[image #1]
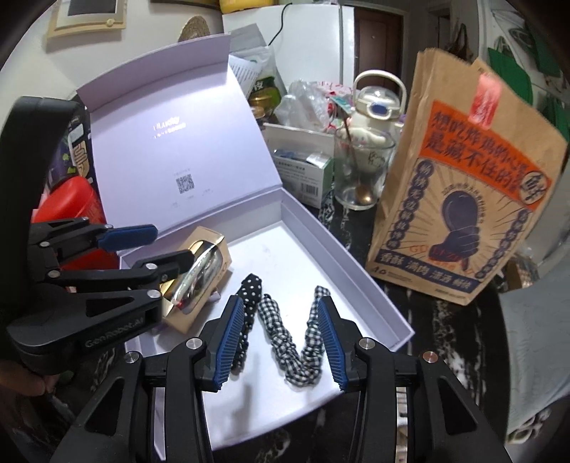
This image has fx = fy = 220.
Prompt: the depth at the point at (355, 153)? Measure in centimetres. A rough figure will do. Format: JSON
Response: {"estimate_cm": 31}

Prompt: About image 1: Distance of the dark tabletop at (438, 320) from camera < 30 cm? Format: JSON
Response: {"estimate": true}

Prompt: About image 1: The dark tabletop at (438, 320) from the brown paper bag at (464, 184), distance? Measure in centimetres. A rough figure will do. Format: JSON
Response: {"estimate_cm": 16}

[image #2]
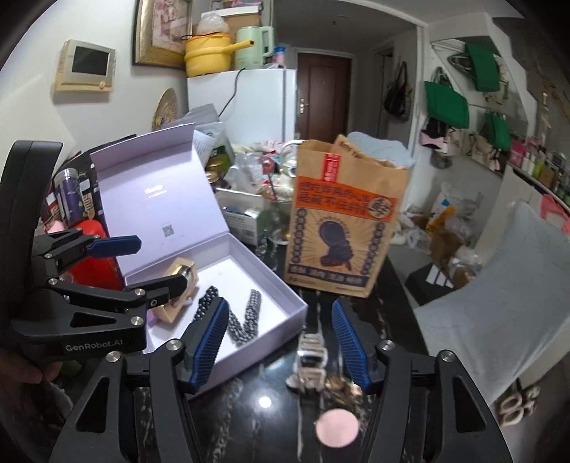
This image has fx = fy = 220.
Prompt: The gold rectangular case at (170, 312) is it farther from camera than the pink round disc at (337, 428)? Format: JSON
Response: {"estimate": true}

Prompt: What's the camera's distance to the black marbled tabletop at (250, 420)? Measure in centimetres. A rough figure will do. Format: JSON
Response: {"estimate_cm": 20}

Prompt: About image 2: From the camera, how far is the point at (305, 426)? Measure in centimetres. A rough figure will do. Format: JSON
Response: {"estimate_cm": 20}

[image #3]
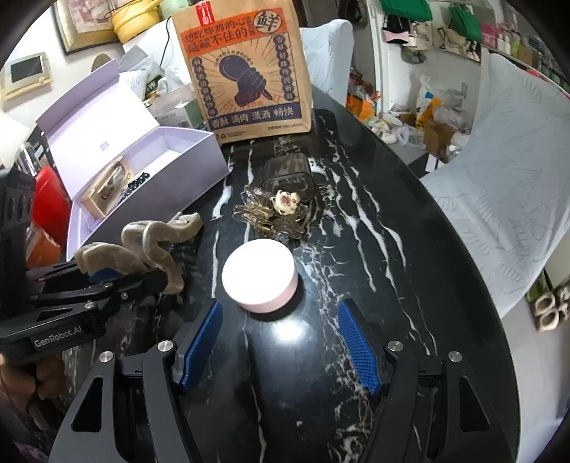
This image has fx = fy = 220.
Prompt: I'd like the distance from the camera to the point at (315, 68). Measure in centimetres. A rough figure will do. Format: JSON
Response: {"estimate_cm": 46}

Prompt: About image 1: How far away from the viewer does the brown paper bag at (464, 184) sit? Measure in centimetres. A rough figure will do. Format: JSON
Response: {"estimate_cm": 12}

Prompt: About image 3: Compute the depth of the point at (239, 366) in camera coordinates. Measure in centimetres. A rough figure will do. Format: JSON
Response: {"estimate_cm": 12}

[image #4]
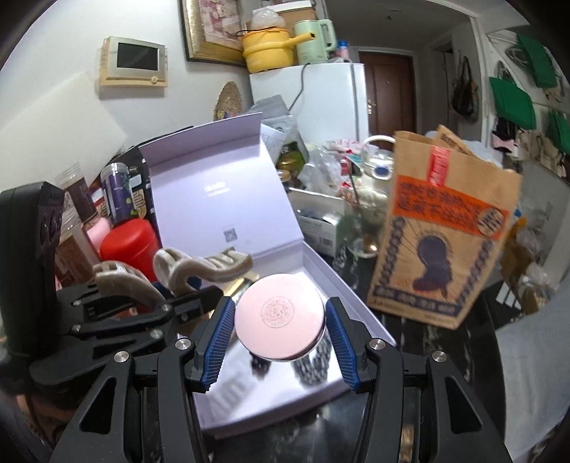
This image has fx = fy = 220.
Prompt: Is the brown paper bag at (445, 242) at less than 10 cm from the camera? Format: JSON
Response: {"estimate": false}

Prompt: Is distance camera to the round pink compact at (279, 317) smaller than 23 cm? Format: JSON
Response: {"estimate": true}

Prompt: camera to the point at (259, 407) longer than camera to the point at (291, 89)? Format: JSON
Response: {"estimate": false}

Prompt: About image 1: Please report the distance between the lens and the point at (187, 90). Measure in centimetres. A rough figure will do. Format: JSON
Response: {"estimate_cm": 22}

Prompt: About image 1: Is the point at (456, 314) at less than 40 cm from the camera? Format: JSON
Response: {"estimate": true}

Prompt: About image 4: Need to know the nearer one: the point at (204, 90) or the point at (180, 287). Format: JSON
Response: {"estimate": "point at (180, 287)"}

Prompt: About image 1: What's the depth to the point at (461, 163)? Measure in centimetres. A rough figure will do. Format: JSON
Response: {"estimate_cm": 11}

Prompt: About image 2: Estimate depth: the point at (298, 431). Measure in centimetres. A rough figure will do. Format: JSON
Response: {"estimate_cm": 19}

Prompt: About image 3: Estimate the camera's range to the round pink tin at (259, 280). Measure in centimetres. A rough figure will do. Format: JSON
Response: {"estimate_cm": 14}

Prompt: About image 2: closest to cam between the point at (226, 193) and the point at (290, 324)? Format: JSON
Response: {"estimate": "point at (290, 324)"}

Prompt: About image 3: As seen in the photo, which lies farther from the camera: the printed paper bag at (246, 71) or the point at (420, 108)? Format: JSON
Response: {"estimate": "point at (420, 108)"}

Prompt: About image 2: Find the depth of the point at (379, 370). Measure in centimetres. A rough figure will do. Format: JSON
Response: {"estimate_cm": 7}

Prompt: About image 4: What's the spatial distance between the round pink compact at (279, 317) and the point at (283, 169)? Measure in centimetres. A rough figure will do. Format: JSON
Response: {"estimate_cm": 46}

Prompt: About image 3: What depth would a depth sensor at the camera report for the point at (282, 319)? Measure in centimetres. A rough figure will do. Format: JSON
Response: {"estimate_cm": 14}

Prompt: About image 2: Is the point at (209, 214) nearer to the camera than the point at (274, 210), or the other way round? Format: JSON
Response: {"estimate": "point at (209, 214)"}

